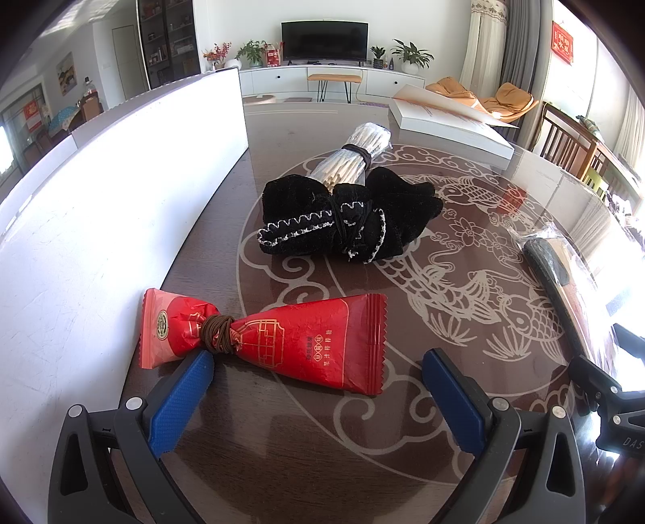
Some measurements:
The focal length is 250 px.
The red snack packet at column 282, row 342 is at a depth of 0.096 m.
Point column 115, row 202 is at a depth of 0.089 m.
Point column 226, row 169 is at a depth of 0.209 m.
Point column 186, row 374 is at a depth of 0.083 m.
Point column 416, row 344 is at a depth of 0.118 m.
Point column 423, row 285 is at a depth of 0.139 m.
